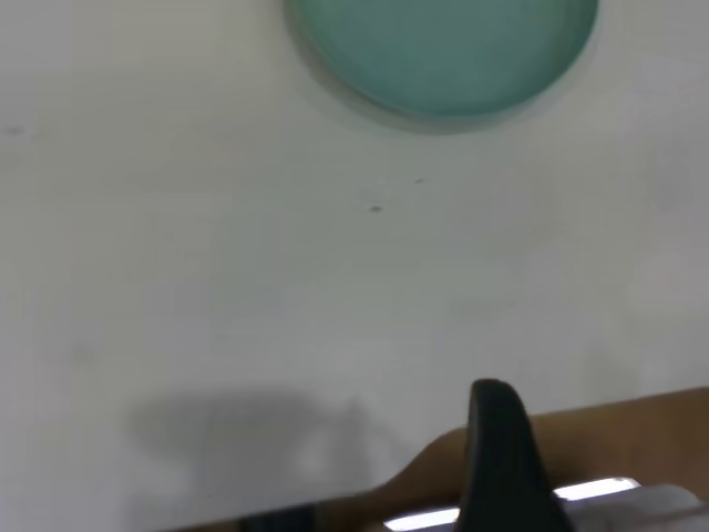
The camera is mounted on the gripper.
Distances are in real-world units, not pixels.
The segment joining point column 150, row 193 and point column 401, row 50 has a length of 17.7 centimeters.
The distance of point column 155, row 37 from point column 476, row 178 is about 21.2 centimeters.
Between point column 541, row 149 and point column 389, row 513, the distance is 24.0 centimeters.
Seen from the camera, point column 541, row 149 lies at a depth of 43.1 centimeters.
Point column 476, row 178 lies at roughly 42.1 centimeters from the camera.
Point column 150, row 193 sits 39.3 centimeters from the camera.
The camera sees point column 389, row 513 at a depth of 38.1 centimeters.
